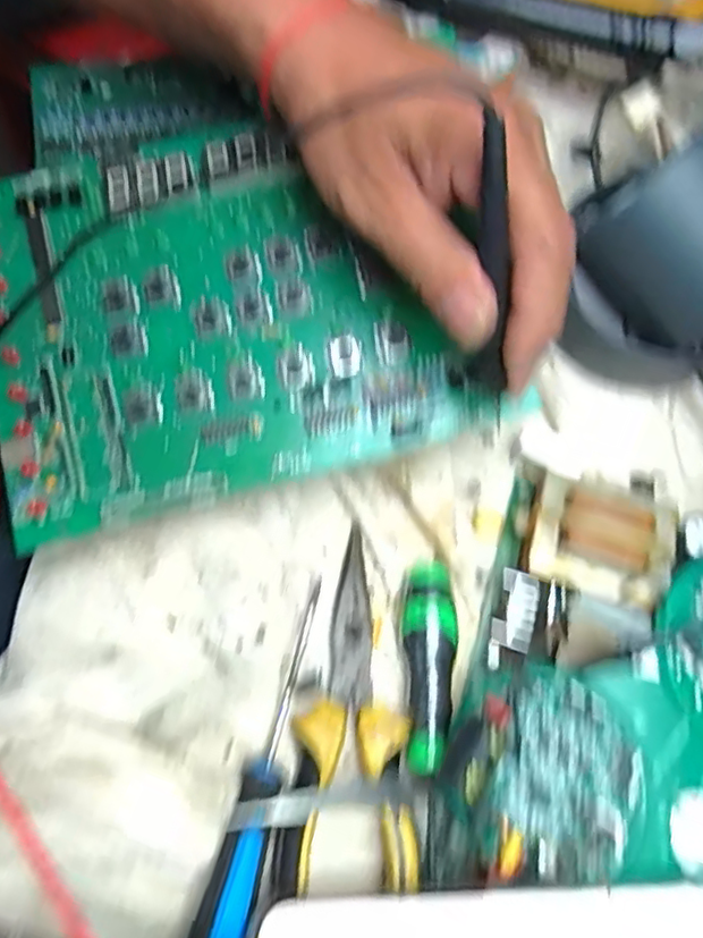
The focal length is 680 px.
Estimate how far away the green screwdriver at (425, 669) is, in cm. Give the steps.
Edges: (429, 562), (428, 777)
Actual span across the view: about 9.2 cm
Span in the image = sqrt((429 - 428)^2 + (777 - 562)^2) = 215 px
Distance from the camera = focal length * actual span / span in the image = 680 * 9.2 / 215 = 29.1 cm
